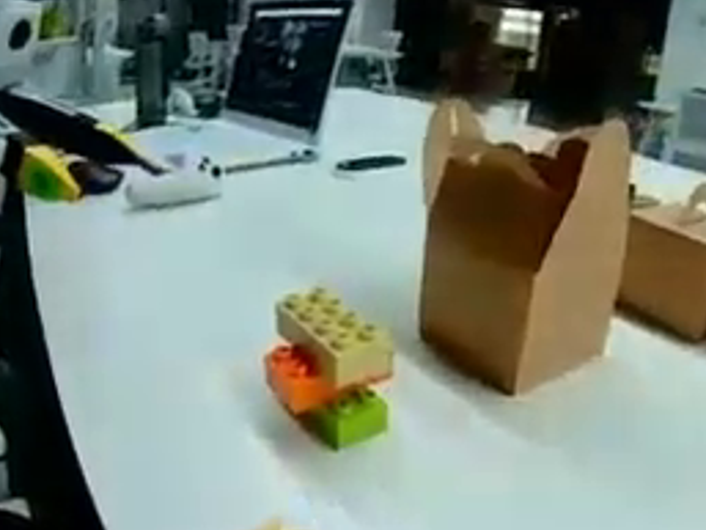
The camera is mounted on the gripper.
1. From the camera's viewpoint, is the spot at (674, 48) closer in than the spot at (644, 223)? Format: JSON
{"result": false}
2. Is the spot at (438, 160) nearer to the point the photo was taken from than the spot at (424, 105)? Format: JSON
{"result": true}
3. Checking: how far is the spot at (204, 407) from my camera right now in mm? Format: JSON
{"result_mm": 325}
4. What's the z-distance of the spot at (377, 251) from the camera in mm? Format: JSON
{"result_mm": 560}
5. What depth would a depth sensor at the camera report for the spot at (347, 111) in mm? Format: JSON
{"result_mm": 1424}
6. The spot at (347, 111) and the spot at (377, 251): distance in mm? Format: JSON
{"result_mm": 941}
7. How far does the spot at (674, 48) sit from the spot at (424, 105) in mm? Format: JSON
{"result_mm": 4348}
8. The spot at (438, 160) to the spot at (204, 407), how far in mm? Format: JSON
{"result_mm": 220}
